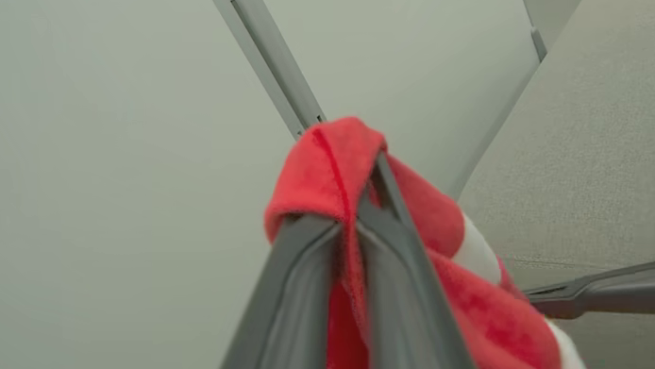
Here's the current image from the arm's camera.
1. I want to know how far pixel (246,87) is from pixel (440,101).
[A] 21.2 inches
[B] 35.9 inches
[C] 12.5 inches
A
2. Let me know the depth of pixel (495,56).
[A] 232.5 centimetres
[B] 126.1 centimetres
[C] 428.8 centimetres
B
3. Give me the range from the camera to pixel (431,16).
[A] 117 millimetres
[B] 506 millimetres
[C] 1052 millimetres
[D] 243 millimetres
C
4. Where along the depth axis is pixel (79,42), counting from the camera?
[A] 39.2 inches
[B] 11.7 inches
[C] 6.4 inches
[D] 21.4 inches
D
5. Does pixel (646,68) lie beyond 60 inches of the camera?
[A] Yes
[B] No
B
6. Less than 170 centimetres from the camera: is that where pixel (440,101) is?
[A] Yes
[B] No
A
